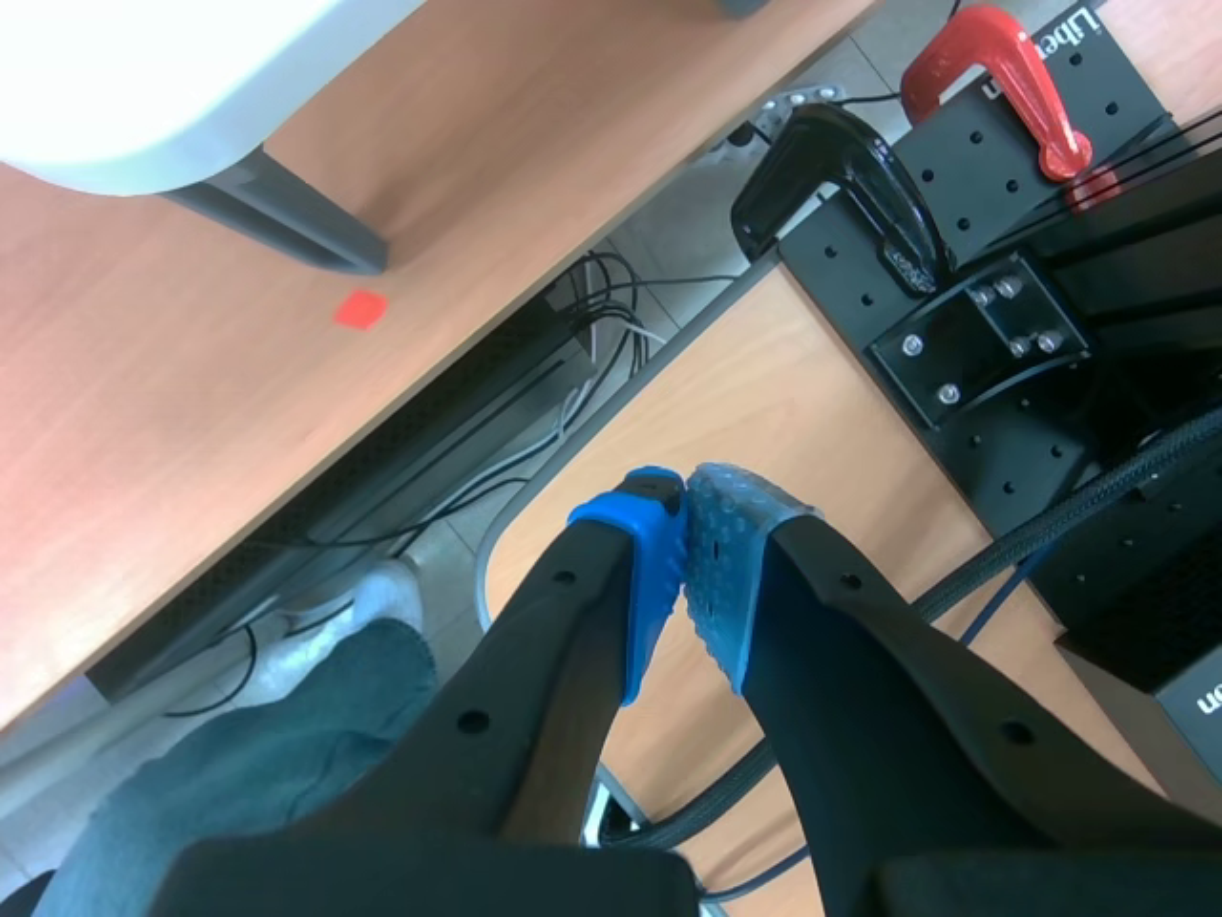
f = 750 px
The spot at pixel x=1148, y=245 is 15.2 cm above the table.
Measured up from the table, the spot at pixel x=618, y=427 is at 2.0 cm.
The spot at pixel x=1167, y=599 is 6.3 cm above the table.
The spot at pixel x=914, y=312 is 4.2 cm above the table.
